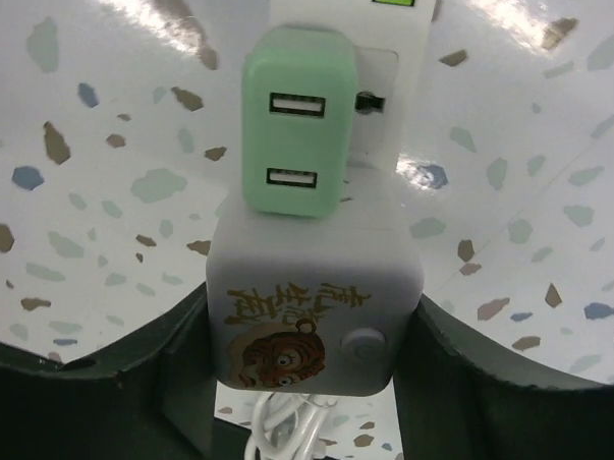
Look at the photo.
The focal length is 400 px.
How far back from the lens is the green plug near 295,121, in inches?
~3.6 inches.
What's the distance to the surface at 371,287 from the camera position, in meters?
~0.101 meters.
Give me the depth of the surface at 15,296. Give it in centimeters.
~23.4 centimeters.
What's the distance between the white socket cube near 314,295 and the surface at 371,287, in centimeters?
~1.5 centimeters.
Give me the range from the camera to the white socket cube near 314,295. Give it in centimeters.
~10.2 centimeters.
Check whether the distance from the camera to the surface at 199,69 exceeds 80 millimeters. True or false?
True.
